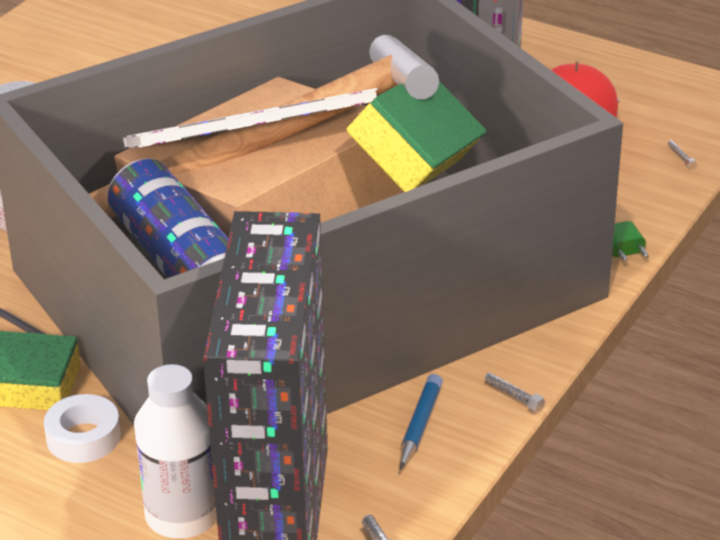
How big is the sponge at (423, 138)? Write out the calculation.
True size ≈ 8.0 cm
Edge pixels: (381, 94), (450, 166)
Apparent size = sqrt((450 - 381)^2 + (166 - 94)^2) = 100 px
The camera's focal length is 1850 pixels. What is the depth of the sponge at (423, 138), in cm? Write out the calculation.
Distance from the camera = focal length * true size / apparent size = 1850 * 8.0 / 100 = 148.0 cm
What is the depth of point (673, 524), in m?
2.433
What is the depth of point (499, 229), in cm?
140.5
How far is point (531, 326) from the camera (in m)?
1.486
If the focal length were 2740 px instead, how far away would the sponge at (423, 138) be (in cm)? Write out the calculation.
Distance from the camera = focal length * true size / apparent size = 2740 * 8.0 / 100 = 219.2 cm
